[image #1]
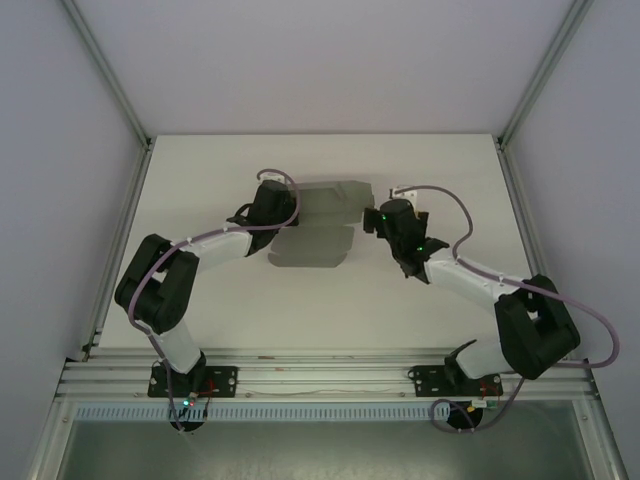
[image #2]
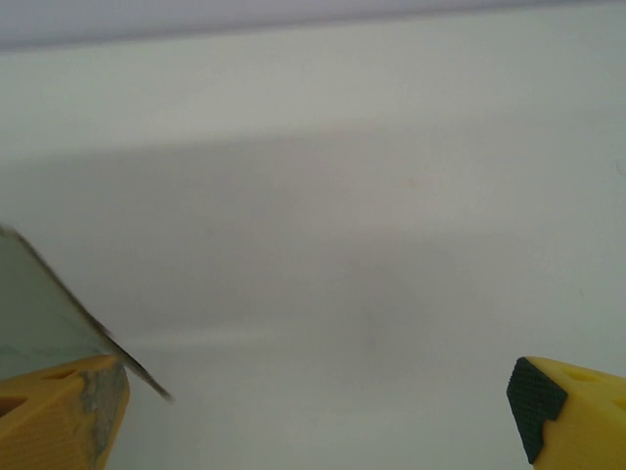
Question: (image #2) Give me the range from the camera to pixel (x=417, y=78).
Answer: Roughly 36.1 cm from the viewpoint.

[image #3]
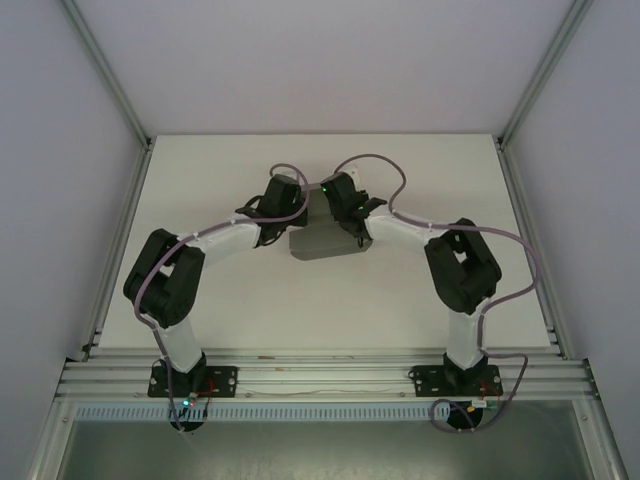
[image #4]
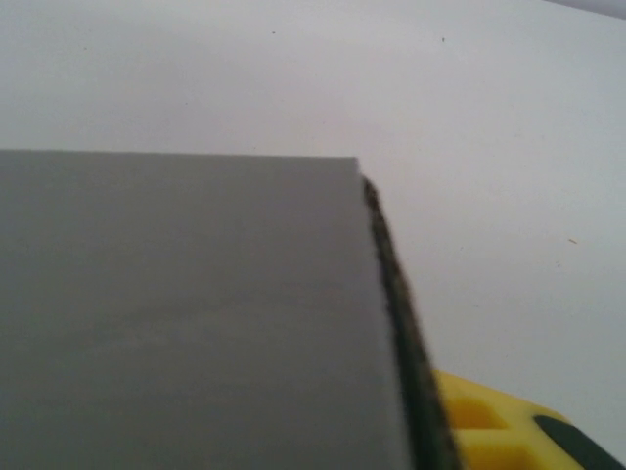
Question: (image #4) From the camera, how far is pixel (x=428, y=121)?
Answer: Approximately 25.4 cm.

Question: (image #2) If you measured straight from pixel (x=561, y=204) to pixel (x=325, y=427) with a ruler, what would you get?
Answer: Close to 22.6 cm.

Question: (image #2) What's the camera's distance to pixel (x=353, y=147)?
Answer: About 31.7 cm.

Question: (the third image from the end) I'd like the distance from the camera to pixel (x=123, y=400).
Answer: Somewhere near 9.6 cm.

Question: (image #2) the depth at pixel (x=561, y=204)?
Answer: Pixel (x=561, y=204) sits about 27.5 cm away.

